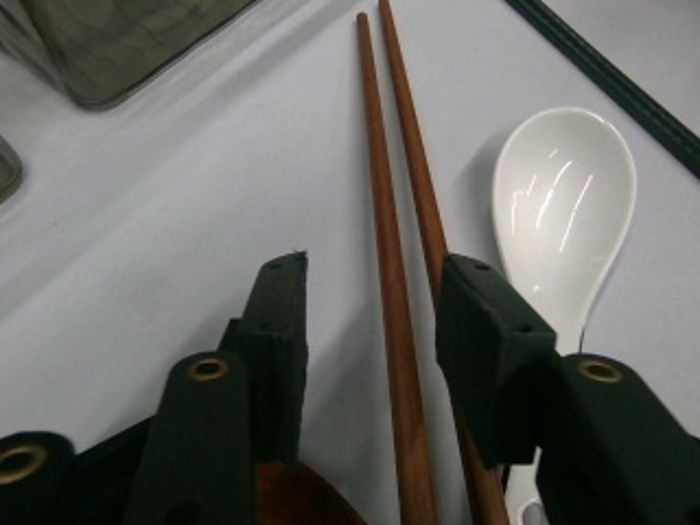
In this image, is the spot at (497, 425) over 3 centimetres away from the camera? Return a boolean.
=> true
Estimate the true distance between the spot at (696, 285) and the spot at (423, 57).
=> Estimated: 12.2 centimetres.
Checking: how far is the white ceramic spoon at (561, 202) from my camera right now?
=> Its depth is about 14.2 centimetres.
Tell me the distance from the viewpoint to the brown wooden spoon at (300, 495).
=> That's 9.1 centimetres.
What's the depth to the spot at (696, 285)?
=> That's 15.0 centimetres.
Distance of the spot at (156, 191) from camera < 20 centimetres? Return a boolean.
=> true
